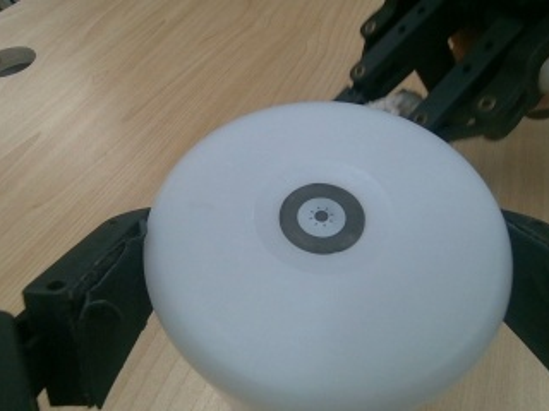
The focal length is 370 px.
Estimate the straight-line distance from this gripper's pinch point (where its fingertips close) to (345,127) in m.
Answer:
0.03

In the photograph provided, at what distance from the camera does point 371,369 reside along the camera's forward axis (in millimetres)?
63

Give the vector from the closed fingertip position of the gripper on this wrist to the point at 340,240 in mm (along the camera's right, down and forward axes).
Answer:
(2, 1, -37)

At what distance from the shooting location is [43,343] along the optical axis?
61 millimetres

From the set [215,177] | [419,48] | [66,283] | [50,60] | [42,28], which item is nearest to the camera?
[66,283]

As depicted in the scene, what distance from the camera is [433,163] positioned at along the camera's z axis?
85mm

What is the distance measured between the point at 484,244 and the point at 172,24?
1.238 ft

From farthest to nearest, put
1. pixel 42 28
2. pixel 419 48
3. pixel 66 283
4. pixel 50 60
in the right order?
pixel 42 28, pixel 50 60, pixel 419 48, pixel 66 283

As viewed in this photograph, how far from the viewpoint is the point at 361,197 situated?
80 mm

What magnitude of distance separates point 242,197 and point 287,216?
0.01 metres

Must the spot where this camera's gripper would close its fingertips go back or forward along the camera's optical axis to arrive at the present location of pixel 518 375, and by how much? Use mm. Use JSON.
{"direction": "forward", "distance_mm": 58}

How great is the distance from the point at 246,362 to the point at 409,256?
0.04 m

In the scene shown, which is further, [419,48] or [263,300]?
[419,48]

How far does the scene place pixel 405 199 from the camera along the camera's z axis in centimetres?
7.9

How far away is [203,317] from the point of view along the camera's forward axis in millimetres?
69

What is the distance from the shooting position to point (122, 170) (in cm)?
25.5

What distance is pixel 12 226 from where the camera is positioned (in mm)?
230

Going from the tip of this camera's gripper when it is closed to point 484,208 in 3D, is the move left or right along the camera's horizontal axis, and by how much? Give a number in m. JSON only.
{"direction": "right", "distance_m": 0.034}

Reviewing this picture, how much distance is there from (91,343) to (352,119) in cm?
7.5

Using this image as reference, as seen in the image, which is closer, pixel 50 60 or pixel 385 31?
pixel 385 31

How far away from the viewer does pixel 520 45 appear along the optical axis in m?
0.12

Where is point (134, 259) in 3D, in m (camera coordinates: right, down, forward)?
(-0.030, 0.011, 0.079)

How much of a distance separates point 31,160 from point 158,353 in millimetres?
177

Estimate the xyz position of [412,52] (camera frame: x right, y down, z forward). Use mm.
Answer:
(59, -65, 157)

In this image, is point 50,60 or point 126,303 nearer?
point 126,303

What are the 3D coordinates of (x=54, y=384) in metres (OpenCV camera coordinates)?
(-0.038, 0.031, 0.063)
